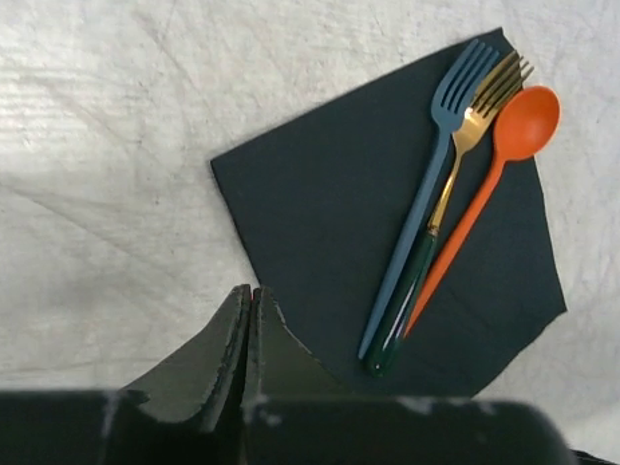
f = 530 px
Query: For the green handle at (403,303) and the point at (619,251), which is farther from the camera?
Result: the point at (619,251)
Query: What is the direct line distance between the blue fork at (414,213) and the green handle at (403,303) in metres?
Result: 0.048 metres
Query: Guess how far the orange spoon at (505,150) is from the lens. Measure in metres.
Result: 0.318 metres
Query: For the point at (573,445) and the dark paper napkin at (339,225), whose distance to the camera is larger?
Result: the point at (573,445)
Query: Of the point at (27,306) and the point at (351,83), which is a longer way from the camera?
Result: the point at (351,83)
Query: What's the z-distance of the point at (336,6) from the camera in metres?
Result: 0.256 metres
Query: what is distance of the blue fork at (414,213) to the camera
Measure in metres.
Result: 0.285 metres
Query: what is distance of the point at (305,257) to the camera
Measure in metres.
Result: 0.264 metres
